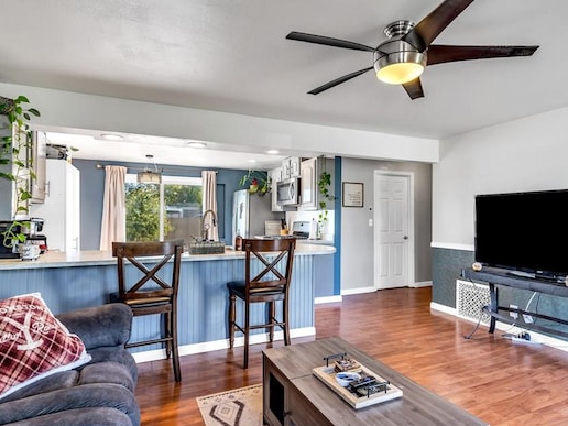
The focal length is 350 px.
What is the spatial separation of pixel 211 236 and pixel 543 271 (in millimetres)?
5468

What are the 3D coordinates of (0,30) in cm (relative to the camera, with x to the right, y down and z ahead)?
(-160, -103, 206)

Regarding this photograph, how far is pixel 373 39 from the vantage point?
2.08 metres

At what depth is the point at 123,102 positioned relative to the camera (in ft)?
10.5

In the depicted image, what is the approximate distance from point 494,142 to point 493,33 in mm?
2261

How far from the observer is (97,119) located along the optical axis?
10.2ft

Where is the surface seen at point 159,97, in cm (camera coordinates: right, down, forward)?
(-109, -101, 313)

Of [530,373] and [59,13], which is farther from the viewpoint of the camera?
[530,373]

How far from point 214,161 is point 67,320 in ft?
15.2

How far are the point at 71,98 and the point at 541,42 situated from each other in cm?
347

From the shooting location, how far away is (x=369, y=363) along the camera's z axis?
186cm

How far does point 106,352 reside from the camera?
1.94 meters

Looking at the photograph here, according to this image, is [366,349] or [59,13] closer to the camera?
[59,13]

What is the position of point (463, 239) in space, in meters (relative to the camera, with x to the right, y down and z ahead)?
(2.20, 0.32, 4.22)

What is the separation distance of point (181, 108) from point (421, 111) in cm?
233

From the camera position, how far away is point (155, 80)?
2746 mm

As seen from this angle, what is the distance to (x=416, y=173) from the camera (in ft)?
19.7

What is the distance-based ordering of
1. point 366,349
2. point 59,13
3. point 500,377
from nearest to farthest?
1. point 59,13
2. point 500,377
3. point 366,349

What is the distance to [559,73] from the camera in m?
2.50

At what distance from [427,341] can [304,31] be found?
117 inches

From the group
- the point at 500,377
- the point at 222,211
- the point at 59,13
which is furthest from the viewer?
the point at 222,211

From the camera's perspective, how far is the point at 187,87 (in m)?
2.88

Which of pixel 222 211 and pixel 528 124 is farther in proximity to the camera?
pixel 222 211
